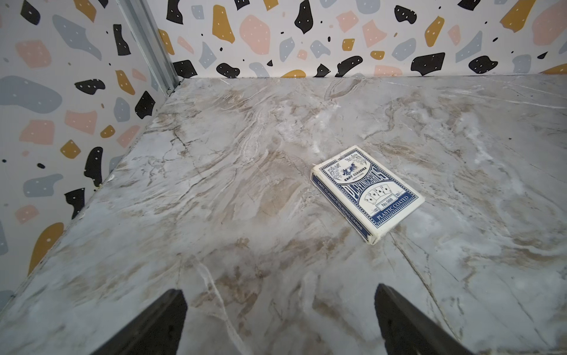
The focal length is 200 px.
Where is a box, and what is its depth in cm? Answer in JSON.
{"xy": [373, 197], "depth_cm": 19.0}
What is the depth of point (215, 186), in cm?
23.5
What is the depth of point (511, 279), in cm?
16.0
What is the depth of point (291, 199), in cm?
21.7
